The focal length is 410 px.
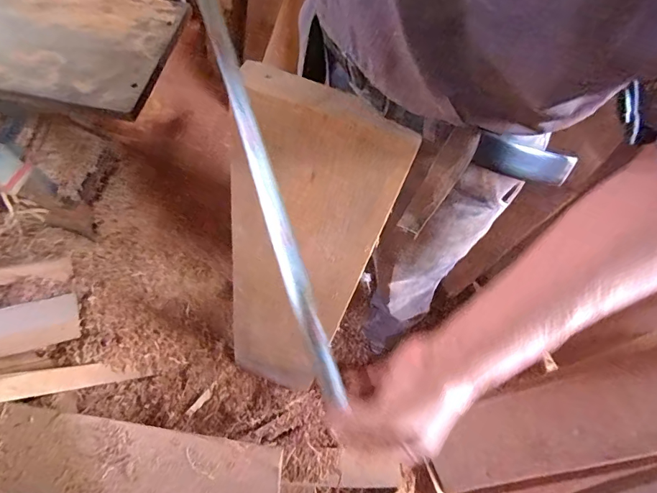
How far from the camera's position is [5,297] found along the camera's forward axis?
1.012 metres

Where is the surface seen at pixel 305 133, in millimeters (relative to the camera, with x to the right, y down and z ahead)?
(-27, -125, 453)

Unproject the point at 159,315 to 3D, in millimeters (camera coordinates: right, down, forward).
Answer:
(-485, 197, 1120)

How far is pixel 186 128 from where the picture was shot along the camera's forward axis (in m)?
1.243

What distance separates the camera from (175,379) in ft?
3.482

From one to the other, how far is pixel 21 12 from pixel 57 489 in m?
0.901

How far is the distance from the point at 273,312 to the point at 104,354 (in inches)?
18.14

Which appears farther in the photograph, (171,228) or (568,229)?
(171,228)

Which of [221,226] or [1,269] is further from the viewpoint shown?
[221,226]

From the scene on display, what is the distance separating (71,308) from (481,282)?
1.069 m

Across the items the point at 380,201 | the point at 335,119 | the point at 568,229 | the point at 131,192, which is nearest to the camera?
the point at 568,229

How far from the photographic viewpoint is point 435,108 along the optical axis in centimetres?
35.6

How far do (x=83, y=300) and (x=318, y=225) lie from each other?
0.805 m

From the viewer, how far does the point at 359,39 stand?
1.108 ft

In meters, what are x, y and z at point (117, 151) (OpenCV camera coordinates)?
(-0.577, -0.258, 1.082)

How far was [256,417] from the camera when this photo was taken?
106.6cm

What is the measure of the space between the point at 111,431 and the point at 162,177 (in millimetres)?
712

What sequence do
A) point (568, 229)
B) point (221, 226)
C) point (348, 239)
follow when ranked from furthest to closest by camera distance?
point (221, 226)
point (348, 239)
point (568, 229)

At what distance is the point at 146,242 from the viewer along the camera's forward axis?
1.153 m

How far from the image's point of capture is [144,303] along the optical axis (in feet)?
3.677

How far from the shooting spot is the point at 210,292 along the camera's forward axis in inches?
47.81

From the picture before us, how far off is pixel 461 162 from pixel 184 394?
3.123 feet
